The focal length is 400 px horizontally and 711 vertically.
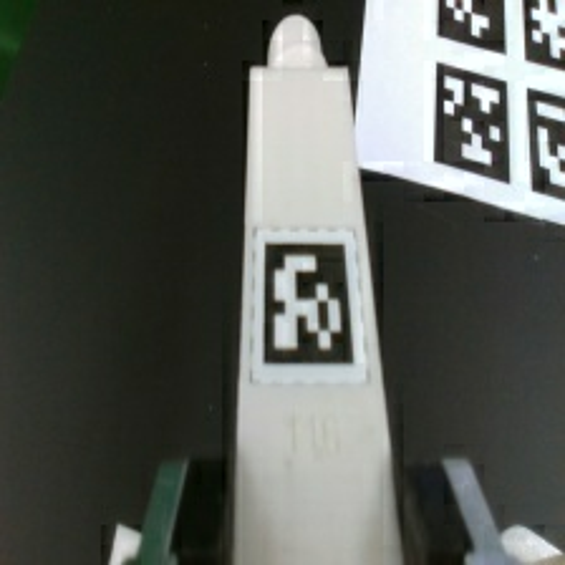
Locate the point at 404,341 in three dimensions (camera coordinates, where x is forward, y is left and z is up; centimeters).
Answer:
(22.7, -6.7, -2.0)

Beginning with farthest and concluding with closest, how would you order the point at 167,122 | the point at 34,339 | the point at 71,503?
the point at 167,122 > the point at 34,339 > the point at 71,503

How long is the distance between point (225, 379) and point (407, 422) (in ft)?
0.327

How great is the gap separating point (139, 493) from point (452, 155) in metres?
0.218

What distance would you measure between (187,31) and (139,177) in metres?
0.074

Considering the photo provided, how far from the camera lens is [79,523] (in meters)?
0.201

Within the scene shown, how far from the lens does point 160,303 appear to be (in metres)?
0.232

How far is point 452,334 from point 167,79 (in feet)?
0.675

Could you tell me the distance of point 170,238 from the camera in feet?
0.797

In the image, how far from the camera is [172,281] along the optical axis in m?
0.236

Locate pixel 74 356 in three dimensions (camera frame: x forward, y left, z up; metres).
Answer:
(0.224, 0.119, -0.025)

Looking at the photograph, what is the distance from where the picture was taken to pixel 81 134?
10.33 inches

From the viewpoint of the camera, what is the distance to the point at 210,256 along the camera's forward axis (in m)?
0.240

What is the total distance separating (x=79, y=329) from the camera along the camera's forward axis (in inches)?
8.97

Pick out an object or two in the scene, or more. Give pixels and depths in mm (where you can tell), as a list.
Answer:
- marker board (470, 97): 271 mm
- tagged white leg (308, 278)

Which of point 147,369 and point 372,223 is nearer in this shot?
point 147,369

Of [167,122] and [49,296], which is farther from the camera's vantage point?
[167,122]

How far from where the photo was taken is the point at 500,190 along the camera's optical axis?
9.94 inches
